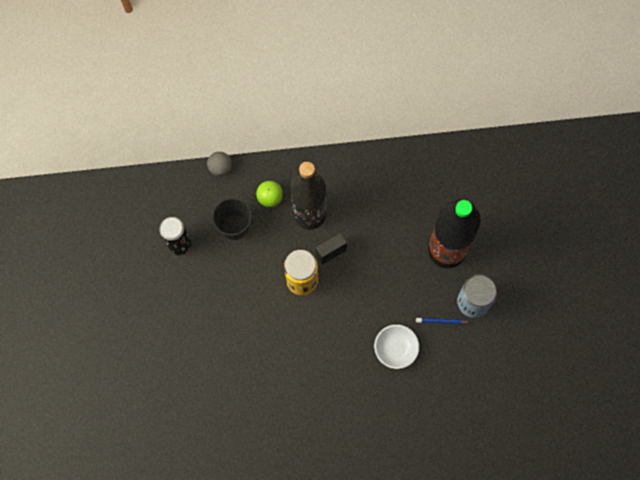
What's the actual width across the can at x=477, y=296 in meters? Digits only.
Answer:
0.07
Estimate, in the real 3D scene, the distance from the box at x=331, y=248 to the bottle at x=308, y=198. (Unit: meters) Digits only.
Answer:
0.16
